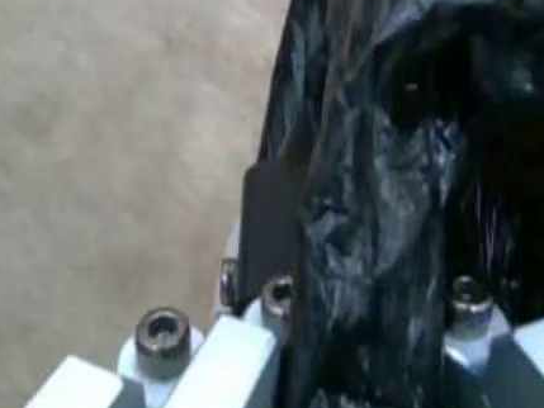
From where the picture was taken, the point at (222, 99) is about 22.2 inches away.
The camera is separated from the point at (152, 284) by 18.5 inches.
In the comparison between the point at (169, 207) and the point at (312, 267), the closer to the camera is the point at (312, 267).
The point at (152, 284) lies at a distance from the point at (312, 267) of about 15.4 inches.
